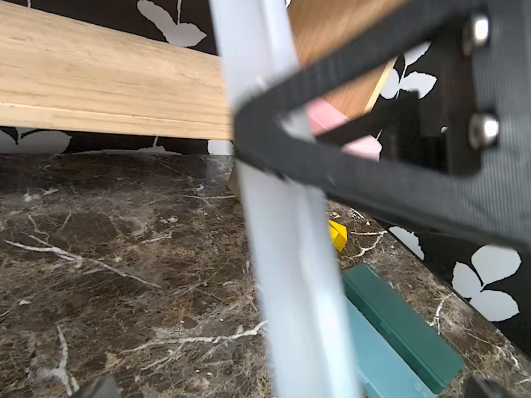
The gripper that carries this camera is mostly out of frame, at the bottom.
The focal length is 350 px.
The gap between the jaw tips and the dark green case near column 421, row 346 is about 44.7cm.
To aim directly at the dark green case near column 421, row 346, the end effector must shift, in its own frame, down.
